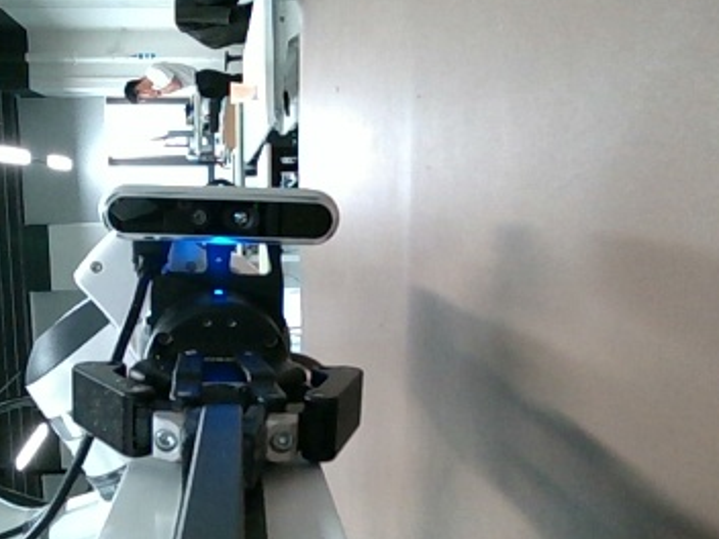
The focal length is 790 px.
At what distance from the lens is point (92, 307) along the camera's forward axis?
1.513ft

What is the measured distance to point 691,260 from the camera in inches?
10.72

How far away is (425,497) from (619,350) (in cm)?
31.5

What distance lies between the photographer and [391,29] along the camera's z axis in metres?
0.698

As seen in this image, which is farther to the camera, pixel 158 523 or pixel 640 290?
pixel 640 290

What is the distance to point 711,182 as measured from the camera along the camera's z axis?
0.862ft

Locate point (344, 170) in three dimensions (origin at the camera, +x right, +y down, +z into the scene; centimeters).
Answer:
(-2.0, -11.4, 93.8)

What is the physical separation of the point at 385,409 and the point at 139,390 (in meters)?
0.474

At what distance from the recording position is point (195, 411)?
0.824 ft

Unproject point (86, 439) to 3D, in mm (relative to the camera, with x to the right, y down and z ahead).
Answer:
(-132, 83, 367)

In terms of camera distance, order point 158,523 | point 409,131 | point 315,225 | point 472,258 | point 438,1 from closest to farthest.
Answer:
point 158,523 → point 315,225 → point 472,258 → point 438,1 → point 409,131

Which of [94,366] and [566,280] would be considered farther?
[566,280]

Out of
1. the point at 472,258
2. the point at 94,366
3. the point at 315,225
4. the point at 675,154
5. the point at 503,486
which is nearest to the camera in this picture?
the point at 675,154

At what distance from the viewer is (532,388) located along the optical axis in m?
0.399

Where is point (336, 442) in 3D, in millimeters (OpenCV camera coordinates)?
(-9, 62, 280)

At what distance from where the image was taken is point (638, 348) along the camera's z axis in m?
0.302

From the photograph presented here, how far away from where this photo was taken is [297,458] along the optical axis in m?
0.274

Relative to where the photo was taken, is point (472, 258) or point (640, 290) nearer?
point (640, 290)

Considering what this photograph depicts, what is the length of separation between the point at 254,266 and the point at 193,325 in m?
0.048

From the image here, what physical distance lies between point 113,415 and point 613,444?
194mm

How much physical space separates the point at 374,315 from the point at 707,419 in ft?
1.693

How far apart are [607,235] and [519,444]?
5.37 inches

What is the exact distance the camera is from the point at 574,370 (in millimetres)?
352
